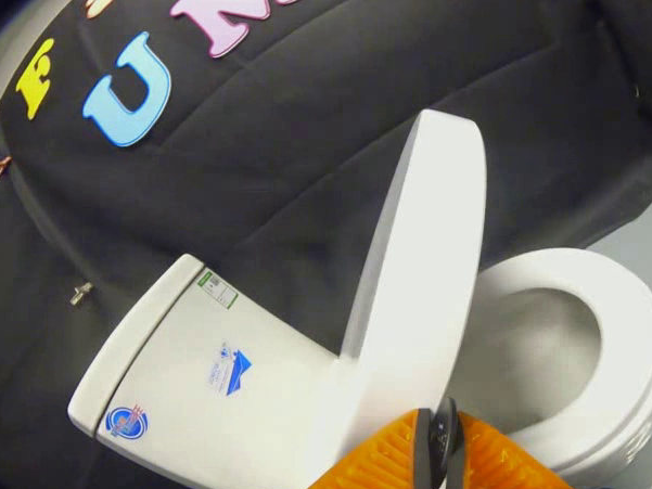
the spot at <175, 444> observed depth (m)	0.30
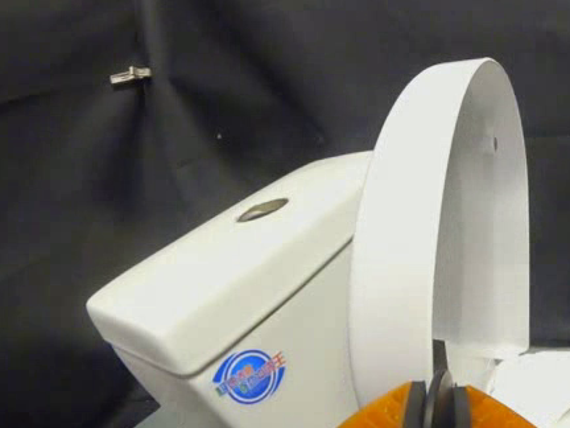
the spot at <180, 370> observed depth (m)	0.22
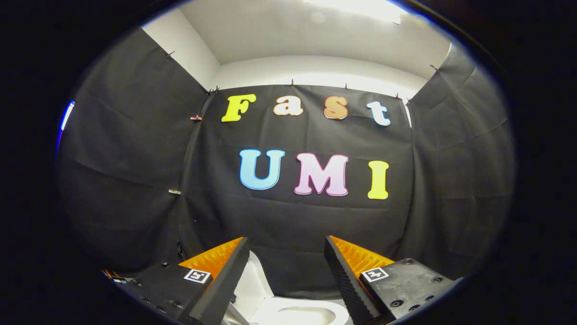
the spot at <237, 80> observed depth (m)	2.14
